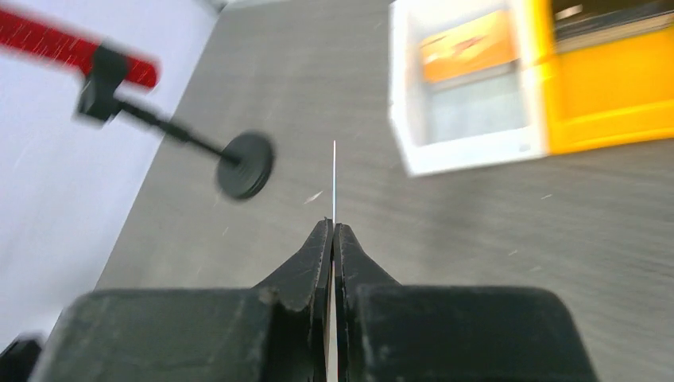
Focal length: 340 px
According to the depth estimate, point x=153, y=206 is 24.7 in from the camera.
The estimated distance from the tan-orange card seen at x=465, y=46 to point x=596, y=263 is 9.3 in.
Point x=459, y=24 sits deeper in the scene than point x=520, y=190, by 2.0 in.
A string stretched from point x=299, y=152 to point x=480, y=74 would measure 9.6 in.
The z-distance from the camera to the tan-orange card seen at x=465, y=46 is 13.9 in.
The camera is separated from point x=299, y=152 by 18.7 in.
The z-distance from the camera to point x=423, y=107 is 14.6 in.
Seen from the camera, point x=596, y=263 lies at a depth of 10.6 in.
